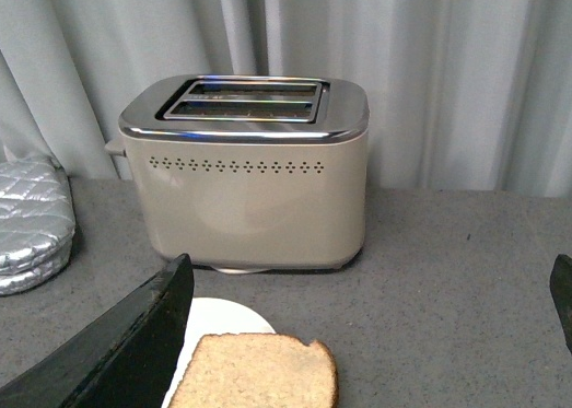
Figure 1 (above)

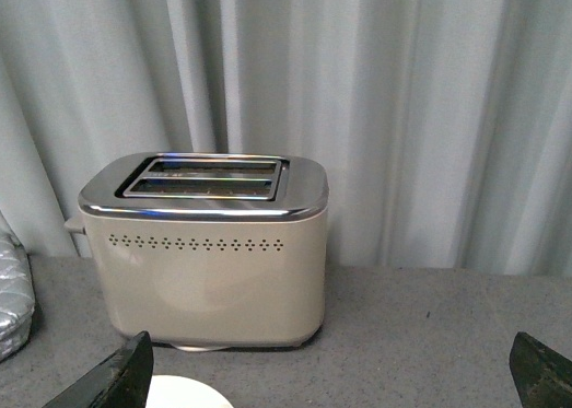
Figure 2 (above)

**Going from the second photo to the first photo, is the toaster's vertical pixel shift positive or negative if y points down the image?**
negative

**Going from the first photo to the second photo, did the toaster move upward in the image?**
no

